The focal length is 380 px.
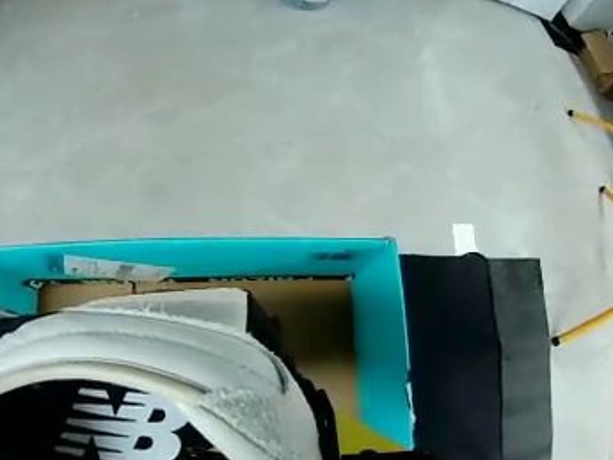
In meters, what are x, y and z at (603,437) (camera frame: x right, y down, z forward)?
(1.390, 0.905, 1.114)

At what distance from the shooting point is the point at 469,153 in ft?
4.84

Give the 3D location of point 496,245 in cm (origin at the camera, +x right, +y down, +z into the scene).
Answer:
(74.8, 4.6, 134.1)

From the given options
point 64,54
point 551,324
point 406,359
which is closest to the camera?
point 406,359

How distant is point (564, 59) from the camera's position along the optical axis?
191.8 cm

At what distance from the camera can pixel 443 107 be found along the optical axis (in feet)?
5.07

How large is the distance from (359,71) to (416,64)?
31.1 cm

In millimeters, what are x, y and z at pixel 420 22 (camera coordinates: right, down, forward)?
(610, -1166, 1768)

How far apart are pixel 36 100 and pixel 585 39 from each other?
129.12 inches

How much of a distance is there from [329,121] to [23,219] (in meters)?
1.28

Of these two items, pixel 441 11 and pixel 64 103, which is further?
pixel 441 11

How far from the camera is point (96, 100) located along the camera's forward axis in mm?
1387

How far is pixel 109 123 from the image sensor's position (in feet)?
4.43

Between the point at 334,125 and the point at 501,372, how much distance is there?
3.896 feet

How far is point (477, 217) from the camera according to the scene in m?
1.37

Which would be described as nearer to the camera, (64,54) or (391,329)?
(391,329)

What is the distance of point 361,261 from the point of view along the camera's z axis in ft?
1.13

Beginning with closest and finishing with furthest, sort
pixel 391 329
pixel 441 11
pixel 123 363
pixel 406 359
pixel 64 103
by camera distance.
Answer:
pixel 123 363
pixel 406 359
pixel 391 329
pixel 64 103
pixel 441 11

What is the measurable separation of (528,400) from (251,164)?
1.16 metres

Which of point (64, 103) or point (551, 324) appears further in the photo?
point (64, 103)

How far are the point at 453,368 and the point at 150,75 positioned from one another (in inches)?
63.15

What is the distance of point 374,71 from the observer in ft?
5.15

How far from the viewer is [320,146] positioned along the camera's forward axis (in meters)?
1.39
